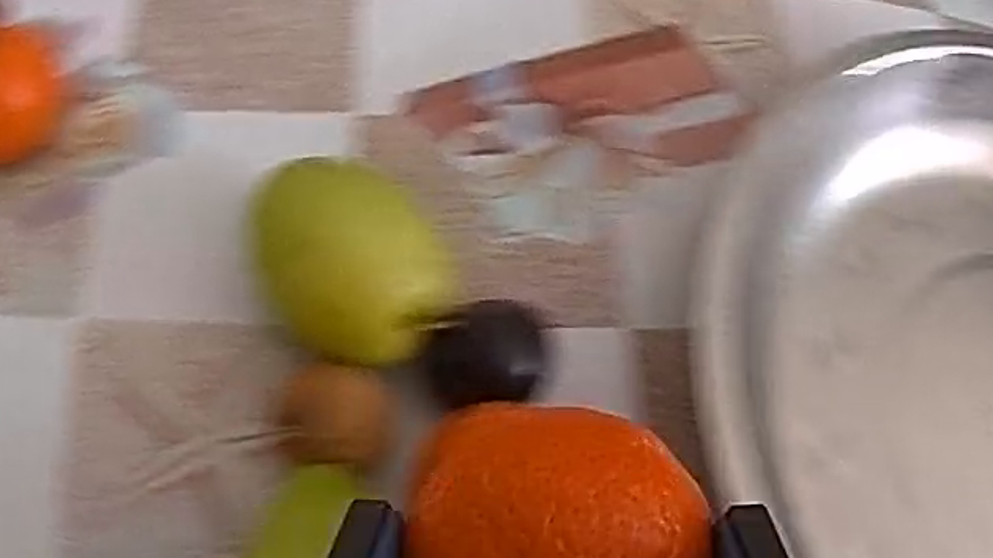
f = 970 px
From the camera's view, to catch the green pear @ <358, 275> before it topples sideways into the small orange @ <560, 538>, put the support on its left or right side?
right
If tape were laid horizontally from the left edge of the picture, which would it reach using less tape, the green pear or the small orange @ <560, 538>?
the green pear
If y counts upward from the bottom of the image, does max(y of the green pear, y of the small orange @ <560, 538>) equal the y of the green pear?
yes
